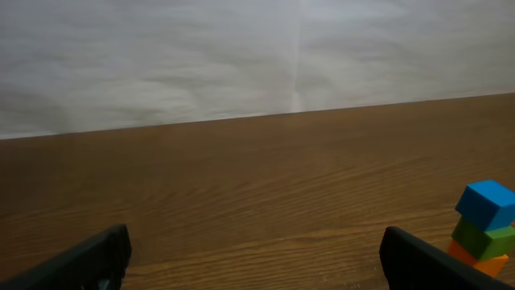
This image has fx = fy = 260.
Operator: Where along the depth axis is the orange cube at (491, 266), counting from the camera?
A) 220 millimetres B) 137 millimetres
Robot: A
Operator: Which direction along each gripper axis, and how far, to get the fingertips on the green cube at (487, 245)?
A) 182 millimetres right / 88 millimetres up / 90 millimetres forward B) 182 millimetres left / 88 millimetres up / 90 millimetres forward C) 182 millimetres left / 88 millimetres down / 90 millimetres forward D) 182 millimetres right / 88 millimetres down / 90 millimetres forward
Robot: D
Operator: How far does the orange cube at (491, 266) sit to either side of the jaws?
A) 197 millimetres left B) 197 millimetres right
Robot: B
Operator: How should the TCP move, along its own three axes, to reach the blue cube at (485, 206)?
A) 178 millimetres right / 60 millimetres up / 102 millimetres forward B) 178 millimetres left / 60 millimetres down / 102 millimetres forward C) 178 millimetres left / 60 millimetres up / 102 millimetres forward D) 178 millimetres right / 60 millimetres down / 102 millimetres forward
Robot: D
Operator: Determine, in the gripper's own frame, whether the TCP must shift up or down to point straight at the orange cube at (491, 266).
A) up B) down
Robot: B
